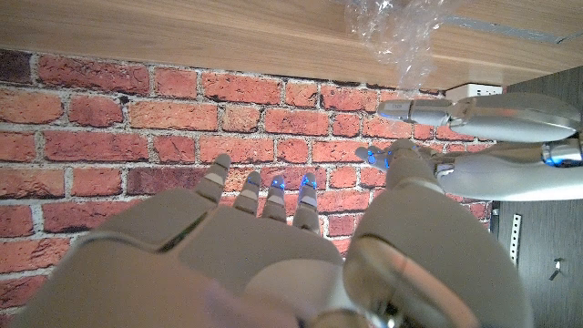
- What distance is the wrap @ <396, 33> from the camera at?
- Approximately 13.5 in.
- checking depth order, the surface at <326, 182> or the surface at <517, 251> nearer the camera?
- The surface at <326, 182>.
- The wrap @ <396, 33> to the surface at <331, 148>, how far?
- Approximately 11.2 in.
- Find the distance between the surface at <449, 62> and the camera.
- Approximately 18.0 in.
